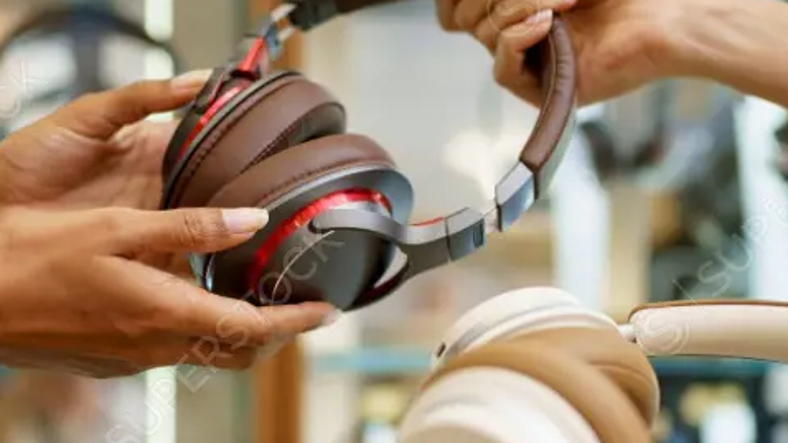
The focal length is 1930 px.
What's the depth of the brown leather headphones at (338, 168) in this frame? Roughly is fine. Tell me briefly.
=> 72 centimeters, roughly.
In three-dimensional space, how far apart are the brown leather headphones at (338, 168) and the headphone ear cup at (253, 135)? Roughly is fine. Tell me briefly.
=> The distance is about 4 centimeters.
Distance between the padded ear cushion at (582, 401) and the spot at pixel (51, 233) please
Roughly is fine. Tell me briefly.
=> Roughly 21 centimeters.
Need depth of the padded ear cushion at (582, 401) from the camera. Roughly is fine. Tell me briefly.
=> About 60 centimeters from the camera.
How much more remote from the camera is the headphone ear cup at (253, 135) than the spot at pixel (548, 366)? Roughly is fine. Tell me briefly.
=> Close to 14 centimeters.
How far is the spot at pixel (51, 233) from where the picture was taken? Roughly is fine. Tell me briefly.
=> Its depth is about 69 centimeters.
